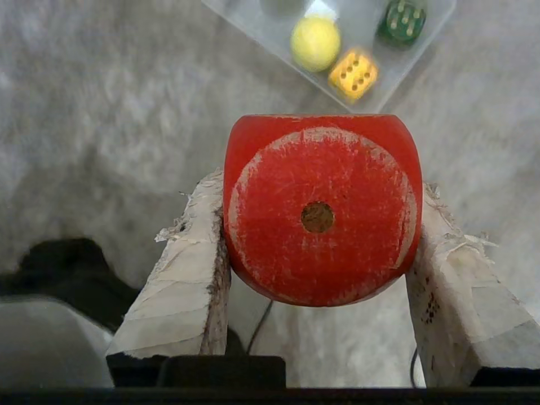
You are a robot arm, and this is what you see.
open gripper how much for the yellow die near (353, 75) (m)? 0.052m
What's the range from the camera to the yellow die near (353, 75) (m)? 0.466m
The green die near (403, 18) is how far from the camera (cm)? 45.1cm
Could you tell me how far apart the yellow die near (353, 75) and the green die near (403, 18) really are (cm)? 9.1cm
